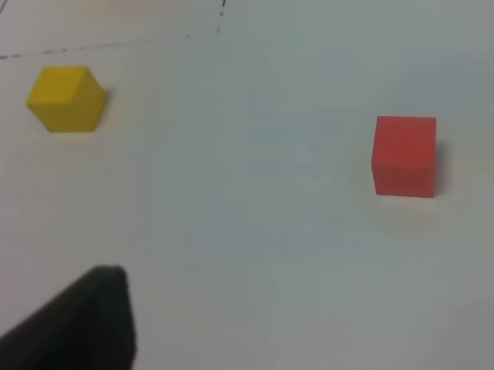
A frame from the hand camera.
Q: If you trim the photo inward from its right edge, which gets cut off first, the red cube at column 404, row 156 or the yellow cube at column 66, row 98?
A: the red cube
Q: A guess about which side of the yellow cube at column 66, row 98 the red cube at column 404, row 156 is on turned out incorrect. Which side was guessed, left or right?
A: left
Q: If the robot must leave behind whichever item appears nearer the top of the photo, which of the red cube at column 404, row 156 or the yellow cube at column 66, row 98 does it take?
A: the red cube
